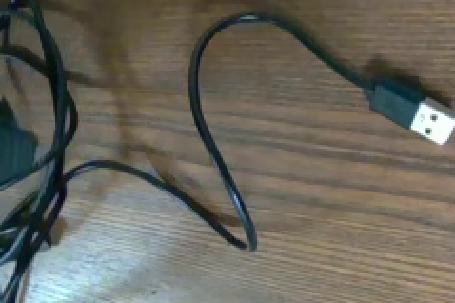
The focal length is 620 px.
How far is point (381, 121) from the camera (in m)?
0.225
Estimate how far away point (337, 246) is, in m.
0.242
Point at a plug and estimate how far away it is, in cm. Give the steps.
Pixel: (398, 100)
Endpoints: (373, 86), (453, 132)
Span in pixels = √((453 − 373)² + (132 − 86)²) = 92 px
Real span ≈ 3.1 cm
Distance = focal length × real span / span in pixels = 620 × 3.1 / 92 = 20.9 cm
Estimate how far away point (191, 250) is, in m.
0.280
